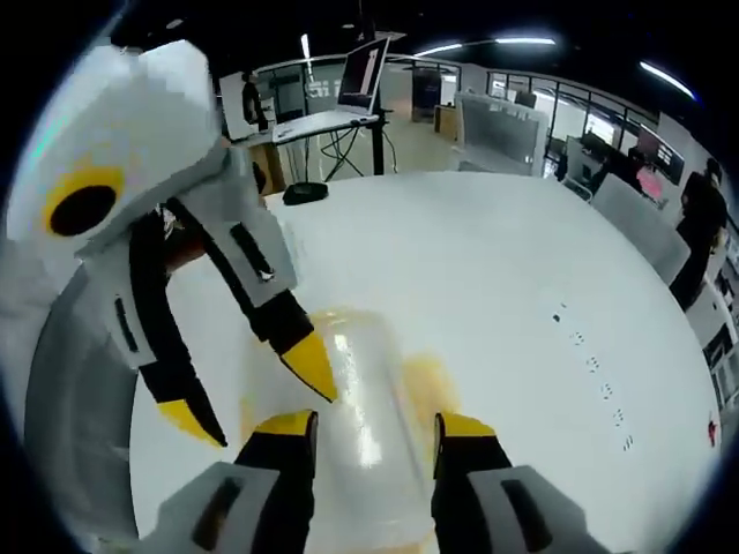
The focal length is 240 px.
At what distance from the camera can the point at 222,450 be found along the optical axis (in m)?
0.169

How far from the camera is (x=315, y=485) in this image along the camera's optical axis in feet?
0.508

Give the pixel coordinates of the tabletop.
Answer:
(589, 358)

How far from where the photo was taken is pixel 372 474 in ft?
0.530

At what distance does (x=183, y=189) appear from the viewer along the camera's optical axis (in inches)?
2.47

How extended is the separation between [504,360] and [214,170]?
27.6cm

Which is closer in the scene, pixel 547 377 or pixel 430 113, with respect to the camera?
pixel 547 377

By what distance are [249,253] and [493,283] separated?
0.971 feet

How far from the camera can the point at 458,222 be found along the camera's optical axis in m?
0.399

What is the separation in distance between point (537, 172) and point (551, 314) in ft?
2.896

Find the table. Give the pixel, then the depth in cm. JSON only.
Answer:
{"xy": [497, 254], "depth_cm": 33.5}

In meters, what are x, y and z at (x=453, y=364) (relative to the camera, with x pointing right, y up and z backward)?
(0.082, -0.070, -0.227)

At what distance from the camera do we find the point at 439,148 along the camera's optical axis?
2.931m

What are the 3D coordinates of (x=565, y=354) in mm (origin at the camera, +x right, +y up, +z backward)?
(228, -72, -213)

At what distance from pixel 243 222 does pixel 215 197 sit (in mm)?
16

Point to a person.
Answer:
(699, 219)

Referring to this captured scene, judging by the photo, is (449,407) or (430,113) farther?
(430,113)

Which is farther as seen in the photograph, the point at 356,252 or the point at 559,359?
the point at 356,252

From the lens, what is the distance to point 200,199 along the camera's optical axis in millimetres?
72

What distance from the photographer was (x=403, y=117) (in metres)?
3.589
